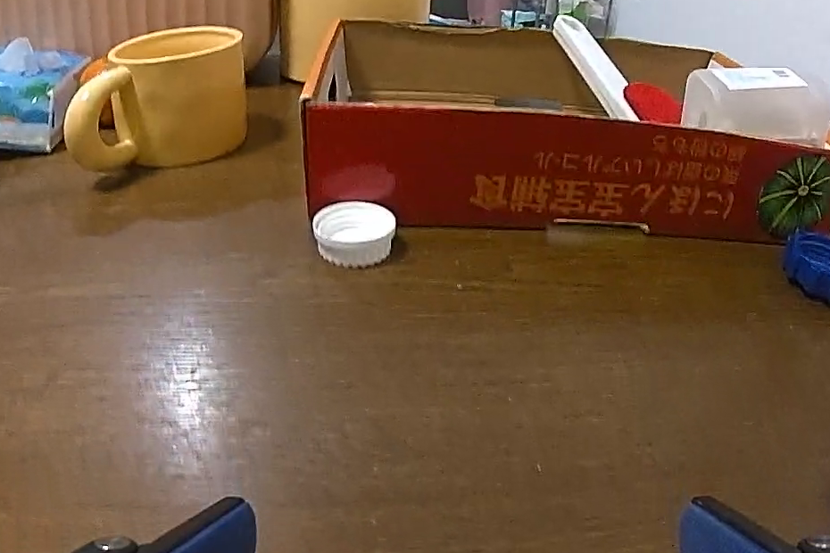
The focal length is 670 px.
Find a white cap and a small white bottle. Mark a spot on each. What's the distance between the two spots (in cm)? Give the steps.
White cap: pixel (350, 233), depth ≈ 31.8 cm
Small white bottle: pixel (762, 100), depth ≈ 33.0 cm
Offset in the image plane ≈ 23.5 cm
Depth offset = 33.0 − 31.8 = 1.2 cm
Total distance = √(offset in the image plane² + depth offset²) = √(23.5² + 1.2²) = 23.5 cm
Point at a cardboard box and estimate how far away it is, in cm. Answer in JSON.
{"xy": [450, 128], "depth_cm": 31.9}
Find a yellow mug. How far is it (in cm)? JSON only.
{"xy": [171, 87], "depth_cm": 36.9}
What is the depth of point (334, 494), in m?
0.21
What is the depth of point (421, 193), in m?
0.34
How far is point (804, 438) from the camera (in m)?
0.25
